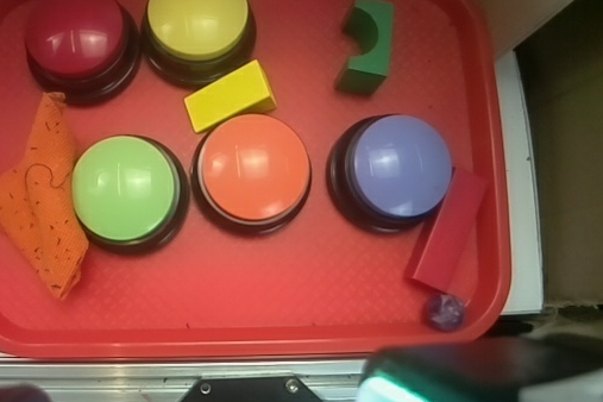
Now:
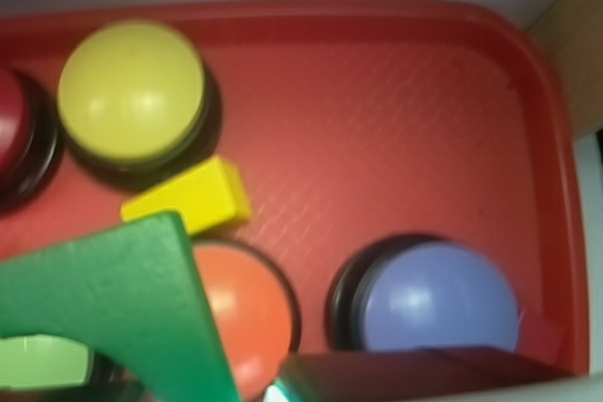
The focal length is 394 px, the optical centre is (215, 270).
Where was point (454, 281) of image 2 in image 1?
[411, 137]
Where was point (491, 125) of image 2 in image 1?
[438, 50]
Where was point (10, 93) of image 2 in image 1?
[111, 12]
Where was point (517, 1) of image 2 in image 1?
out of view
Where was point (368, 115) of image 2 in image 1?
[354, 40]
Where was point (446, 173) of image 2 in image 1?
[407, 80]
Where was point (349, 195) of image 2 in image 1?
[341, 93]
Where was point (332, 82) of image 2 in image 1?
[329, 17]
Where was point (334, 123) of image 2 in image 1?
[331, 44]
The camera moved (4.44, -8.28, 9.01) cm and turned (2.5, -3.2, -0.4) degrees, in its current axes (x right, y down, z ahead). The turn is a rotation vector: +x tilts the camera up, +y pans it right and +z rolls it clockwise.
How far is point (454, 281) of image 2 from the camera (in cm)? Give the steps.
Match in image 1: (411, 137)
Lens distortion: too large to triangulate
Depth: about 16.6 cm
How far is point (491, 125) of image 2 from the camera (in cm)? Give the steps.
Match in image 1: (438, 50)
Lens distortion: too large to triangulate
Depth: about 20.5 cm
